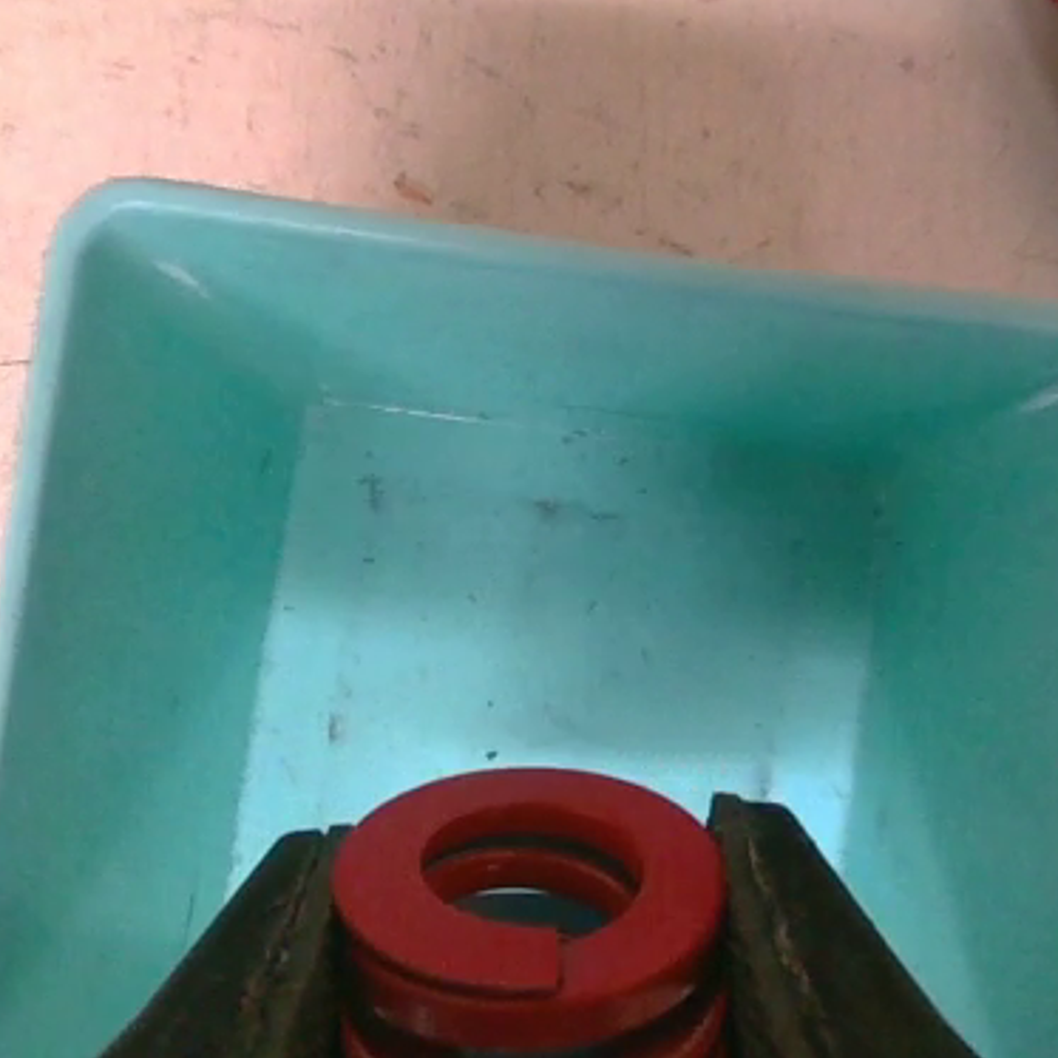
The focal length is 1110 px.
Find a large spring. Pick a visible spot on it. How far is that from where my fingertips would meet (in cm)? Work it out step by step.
Where the fingertips would meet: pixel (513, 871), depth ≈ 9.6 cm
Large spring: pixel (506, 1048), depth ≈ 7.3 cm
Ahead = object depth - fingertip depth = 7.3 - 9.6 = -2.3 cm
Right of the fingertips ≈ -0.1 cm
Down from the fingertips ≈ 0.4 cm
Distance = √(ahead² + right² + down²) = √((-2.3)² + (-0.1)² + 0.4²) = 2.3 cm
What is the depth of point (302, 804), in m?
0.17
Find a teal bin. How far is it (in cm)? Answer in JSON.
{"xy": [392, 503], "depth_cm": 17.0}
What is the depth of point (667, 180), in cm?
17.4
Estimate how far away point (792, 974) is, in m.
0.06
